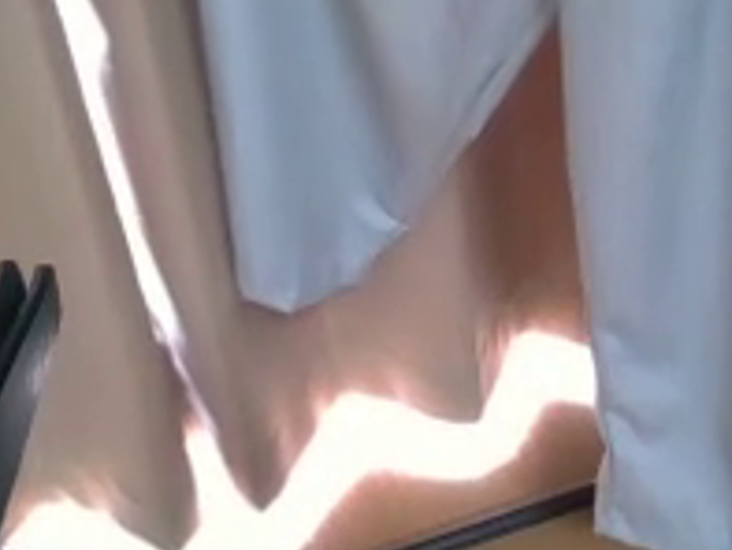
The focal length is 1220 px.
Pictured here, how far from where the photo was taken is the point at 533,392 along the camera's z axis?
38.92 inches

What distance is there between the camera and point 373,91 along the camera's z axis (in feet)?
2.228

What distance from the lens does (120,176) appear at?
715 mm

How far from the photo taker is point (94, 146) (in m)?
0.690

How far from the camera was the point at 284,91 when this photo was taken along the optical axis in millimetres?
688

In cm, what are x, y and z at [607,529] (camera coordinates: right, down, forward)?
(14.6, 15.3, 72.0)

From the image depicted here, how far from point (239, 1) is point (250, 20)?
0.046 ft

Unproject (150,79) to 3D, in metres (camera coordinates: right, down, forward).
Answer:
(-0.114, -0.104, 0.658)

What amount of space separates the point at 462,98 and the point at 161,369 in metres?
0.318

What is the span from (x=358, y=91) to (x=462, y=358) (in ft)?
1.002

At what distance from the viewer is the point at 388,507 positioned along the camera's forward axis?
3.163 feet

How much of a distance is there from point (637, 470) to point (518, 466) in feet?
0.981

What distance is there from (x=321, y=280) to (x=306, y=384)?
14.6 centimetres

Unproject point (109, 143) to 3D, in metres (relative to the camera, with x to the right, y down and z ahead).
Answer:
(-0.144, -0.074, 0.695)

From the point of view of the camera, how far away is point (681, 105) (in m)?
0.514

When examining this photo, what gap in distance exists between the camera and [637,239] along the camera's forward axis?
0.570m

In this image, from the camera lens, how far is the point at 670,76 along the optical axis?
0.504 meters
